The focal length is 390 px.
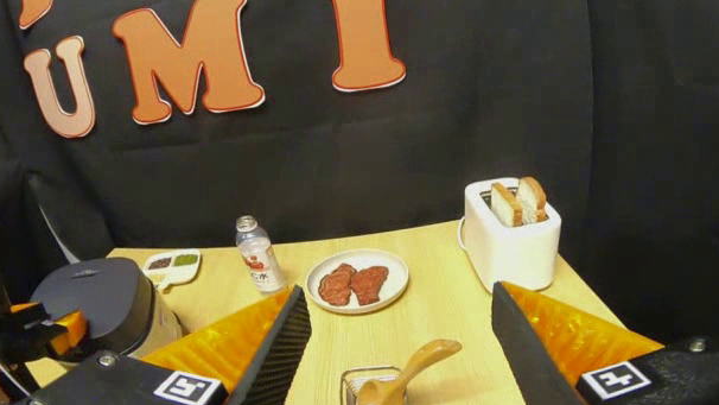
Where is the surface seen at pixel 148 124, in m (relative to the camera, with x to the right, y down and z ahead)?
(-0.547, -0.197, 0.854)

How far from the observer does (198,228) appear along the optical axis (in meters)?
1.012

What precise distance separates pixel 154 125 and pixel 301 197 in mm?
438

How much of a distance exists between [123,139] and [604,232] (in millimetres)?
1320

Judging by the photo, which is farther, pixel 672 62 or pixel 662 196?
pixel 662 196

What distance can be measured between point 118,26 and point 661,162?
133.9 centimetres

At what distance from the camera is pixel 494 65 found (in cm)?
78.0

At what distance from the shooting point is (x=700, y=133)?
0.514 meters

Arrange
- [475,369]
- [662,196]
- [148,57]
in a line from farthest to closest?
[148,57]
[662,196]
[475,369]

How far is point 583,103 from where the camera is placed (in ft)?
2.685

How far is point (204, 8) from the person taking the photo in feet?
2.313

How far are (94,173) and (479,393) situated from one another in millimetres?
1127

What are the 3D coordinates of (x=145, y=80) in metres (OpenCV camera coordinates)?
(-0.541, -0.308, 0.789)

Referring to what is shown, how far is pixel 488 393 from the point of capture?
439mm

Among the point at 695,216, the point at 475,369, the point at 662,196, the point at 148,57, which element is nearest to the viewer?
the point at 475,369

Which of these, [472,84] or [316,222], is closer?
[472,84]

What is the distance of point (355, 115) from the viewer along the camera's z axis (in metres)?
0.849

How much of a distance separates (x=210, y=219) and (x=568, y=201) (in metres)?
0.993

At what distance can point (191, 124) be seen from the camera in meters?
0.856

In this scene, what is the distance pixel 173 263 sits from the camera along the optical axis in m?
0.912

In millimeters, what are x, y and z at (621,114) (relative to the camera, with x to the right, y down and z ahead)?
(614, -203, 716)

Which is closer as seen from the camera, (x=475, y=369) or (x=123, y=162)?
(x=475, y=369)

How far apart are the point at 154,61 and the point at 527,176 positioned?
0.999 meters
